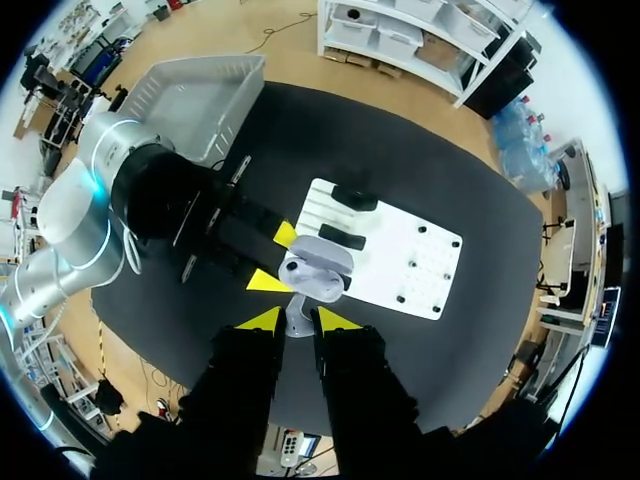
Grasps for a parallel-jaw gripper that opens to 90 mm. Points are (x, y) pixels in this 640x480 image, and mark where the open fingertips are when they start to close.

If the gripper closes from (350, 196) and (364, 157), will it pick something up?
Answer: No

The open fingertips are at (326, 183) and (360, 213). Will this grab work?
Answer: No

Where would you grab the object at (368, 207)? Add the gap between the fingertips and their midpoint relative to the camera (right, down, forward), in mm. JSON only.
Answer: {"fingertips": [[347, 216], [356, 187]], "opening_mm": 49, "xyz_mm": [69, -49, 317]}

